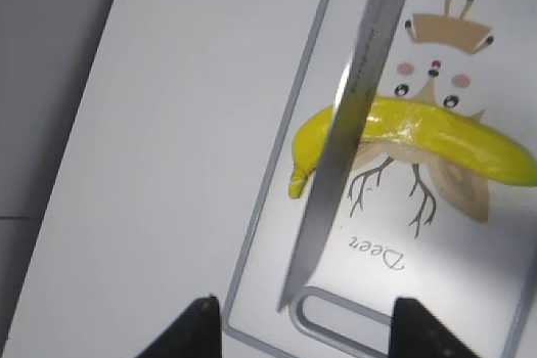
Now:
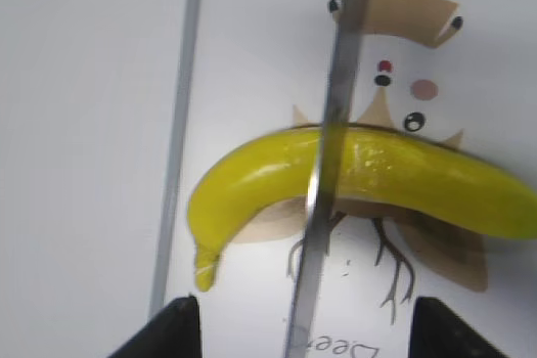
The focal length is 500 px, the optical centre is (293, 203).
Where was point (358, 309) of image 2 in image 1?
[393, 225]
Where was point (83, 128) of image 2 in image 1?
[239, 86]
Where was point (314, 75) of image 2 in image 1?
[389, 65]
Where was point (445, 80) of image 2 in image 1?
[475, 76]
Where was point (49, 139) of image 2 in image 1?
[217, 91]
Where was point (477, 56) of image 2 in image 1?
[499, 63]
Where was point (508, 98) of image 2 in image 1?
[518, 92]
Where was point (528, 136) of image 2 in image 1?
[528, 119]
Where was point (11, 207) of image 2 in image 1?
[186, 130]
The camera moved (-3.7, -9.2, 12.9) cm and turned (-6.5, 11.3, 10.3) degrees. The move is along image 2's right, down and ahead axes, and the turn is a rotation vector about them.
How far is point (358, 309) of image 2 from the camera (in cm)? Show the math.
Match in image 1: (393, 225)
Lens distortion: small
Without the rotation = (393, 225) rotated by (6.5, -11.3, -10.3) degrees = (291, 159)
Shift in y = 159 - 309 = -150 px
Pixels from centre = 159 - 203 = -44 px
Depth = (focal length * move down - pixels from centre * move ahead) / shift = (500 * (-9.2) - (-44) * 12.9) / (-150) = (-4600 - (-567.6)) / (-150) = -4032.4 / (-150) = 26.9 cm
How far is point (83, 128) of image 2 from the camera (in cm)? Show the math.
Match in image 1: (239, 86)
Lens distortion: small
Without the rotation = (239, 86) rotated by (6.5, -11.3, -10.3) degrees = (105, 39)
Shift in y = 39 - 128 = -89 px
Pixels from centre = 39 - 203 = -164 px
Depth = (focal length * move down - pixels from centre * move ahead) / shift = (500 * (-9.2) - (-164) * 12.9) / (-89) = (-4600 - (-2115.6)) / (-89) = -2484.4 / (-89) = 27.9 cm
